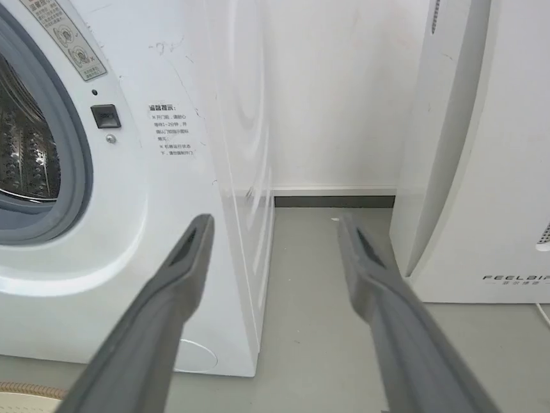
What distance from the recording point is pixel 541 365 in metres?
0.536

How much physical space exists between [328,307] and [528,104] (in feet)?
1.595

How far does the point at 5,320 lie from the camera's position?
0.493 metres

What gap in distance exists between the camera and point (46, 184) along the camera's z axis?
0.622m

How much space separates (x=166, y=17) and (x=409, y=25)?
2.049 feet

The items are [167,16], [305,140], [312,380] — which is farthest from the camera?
[305,140]

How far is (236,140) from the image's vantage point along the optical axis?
0.388 metres

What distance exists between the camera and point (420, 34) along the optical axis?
66.8 centimetres

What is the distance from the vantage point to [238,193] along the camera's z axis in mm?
400

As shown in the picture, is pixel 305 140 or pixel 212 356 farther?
pixel 305 140

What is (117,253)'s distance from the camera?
394 millimetres

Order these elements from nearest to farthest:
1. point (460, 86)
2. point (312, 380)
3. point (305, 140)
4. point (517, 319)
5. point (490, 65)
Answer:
point (490, 65) < point (460, 86) < point (312, 380) < point (517, 319) < point (305, 140)

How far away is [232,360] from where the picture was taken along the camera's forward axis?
502 millimetres

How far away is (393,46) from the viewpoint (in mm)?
686

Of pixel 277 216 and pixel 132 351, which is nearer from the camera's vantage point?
pixel 132 351

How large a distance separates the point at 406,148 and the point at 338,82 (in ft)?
0.779

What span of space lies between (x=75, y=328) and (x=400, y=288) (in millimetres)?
558

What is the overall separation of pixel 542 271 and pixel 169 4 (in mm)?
689

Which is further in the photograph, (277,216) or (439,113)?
(277,216)

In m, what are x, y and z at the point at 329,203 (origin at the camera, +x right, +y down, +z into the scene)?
(0.163, -0.009, 0.937)

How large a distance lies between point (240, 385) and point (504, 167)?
540mm

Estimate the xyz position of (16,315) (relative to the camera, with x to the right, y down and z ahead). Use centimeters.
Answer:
(-41.1, 17.5, 48.1)

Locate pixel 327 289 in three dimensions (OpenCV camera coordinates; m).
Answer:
(0.116, 0.186, 0.702)
